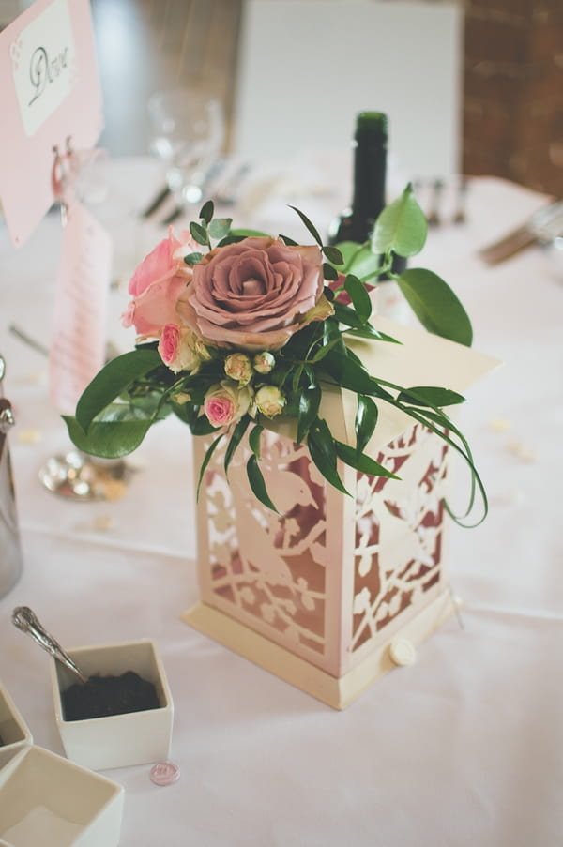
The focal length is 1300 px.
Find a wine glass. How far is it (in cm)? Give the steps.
Location: (186, 139)
Edges: (182, 88), (190, 203)
Size in the image = √((190 − 182)² + (203 − 88)²) = 115 px
Actual size ≈ 12.9 cm
Depth = focal length × actual size / size in the image = 1300 × 12.9 / 115 = 145.8 cm
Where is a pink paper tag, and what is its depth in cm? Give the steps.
Location: (79, 309)
Edges: (68, 414), (86, 209)
Size in the image = √((86 − 68)² + (414 − 209)²) = 206 px
Actual size ≈ 16.3 cm
Depth = focal length × actual size / size in the image = 1300 × 16.3 / 206 = 102.9 cm
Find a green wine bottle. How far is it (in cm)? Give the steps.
Location: (366, 183)
Edges: (373, 112), (381, 277)
Size in the image = √((381 − 373)² + (277 − 112)²) = 165 px
Actual size ≈ 13.4 cm
Depth = focal length × actual size / size in the image = 1300 × 13.4 / 165 = 105.6 cm
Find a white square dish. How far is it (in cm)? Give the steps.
Location: (121, 727)
Edges: (113, 643), (118, 766)
Size in the image = √((118 − 113)² + (766 − 643)²) = 123 px
Actual size ≈ 8.0 cm
Depth = focal length × actual size / size in the image = 1300 × 8.0 / 123 = 84.6 cm
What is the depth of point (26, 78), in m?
0.94
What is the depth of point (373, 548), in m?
0.89
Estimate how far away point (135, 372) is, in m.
0.85
